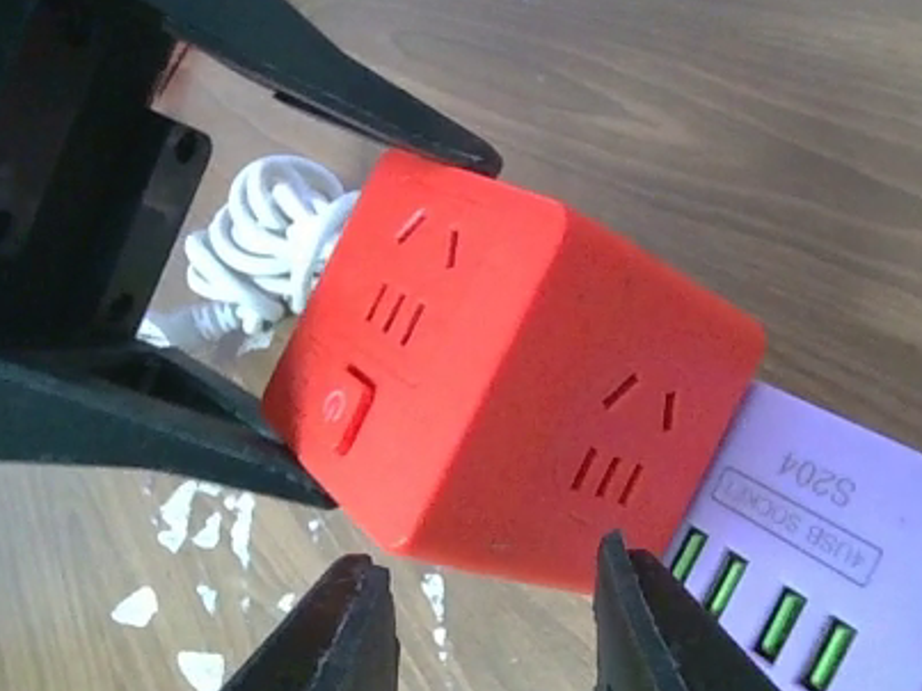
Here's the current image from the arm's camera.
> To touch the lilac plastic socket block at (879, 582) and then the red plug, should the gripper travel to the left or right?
left
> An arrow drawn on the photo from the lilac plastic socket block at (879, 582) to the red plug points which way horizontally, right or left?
left
